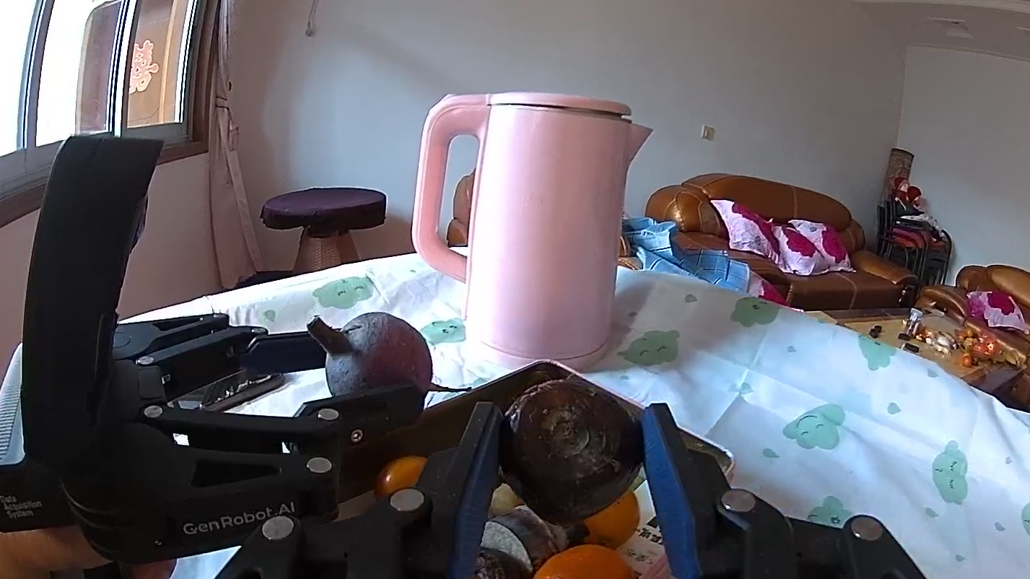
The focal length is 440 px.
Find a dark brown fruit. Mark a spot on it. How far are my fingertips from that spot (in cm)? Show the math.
Where the fingertips would meet: at (572, 423), depth ≈ 12.9 cm
Dark brown fruit: at (569, 443), depth ≈ 11.1 cm
Forward = object depth - fingertip depth = 11.1 - 12.9 = -1.8 cm
Right of the fingertips ≈ -0.1 cm
Down from the fingertips ≈ 0.1 cm
Distance = √(forward² + right² + down²) = √((-1.8)² + (-0.1)² + 0.1²) = 1.8 cm
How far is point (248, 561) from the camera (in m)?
0.051
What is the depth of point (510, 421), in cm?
11.5
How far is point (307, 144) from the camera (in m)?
1.969
